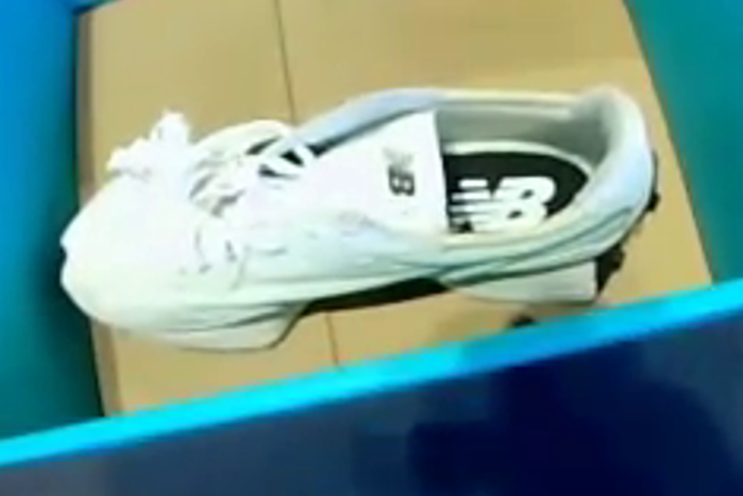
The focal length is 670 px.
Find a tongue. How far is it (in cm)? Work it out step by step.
Location: (384, 172)
Edge pixels: (318, 182), (441, 172)
Size in pixels = √((441 - 318)² + (182 - 172)²) = 123 px
Physical size ≈ 4.9 cm
Distance from the camera = focal length · physical size / size in pixels = 670 · 4.9 / 123 = 26.7 cm
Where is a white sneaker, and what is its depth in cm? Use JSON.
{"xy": [213, 238], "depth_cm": 25.7}
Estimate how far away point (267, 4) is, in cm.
36.4
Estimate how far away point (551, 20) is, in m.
0.363
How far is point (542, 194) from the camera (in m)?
0.310
